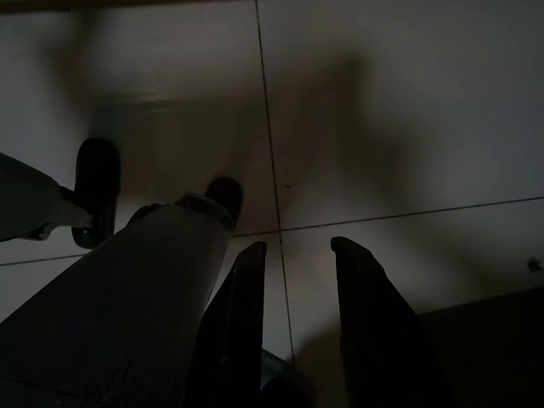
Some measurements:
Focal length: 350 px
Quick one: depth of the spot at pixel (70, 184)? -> Around 62.1 cm.
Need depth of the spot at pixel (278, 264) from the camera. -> It's roughly 66.1 cm from the lens.
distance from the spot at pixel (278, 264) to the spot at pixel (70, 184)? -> Estimated: 41.0 cm.
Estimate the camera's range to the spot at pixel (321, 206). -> The depth is 65.4 cm.
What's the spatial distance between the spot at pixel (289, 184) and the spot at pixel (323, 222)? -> roughly 9.9 cm
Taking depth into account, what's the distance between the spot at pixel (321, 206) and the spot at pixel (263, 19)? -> The distance is about 35.3 cm.
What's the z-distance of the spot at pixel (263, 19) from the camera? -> It's roughly 60.3 cm from the lens.
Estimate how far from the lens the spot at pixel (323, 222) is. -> Looks like 65.8 cm.
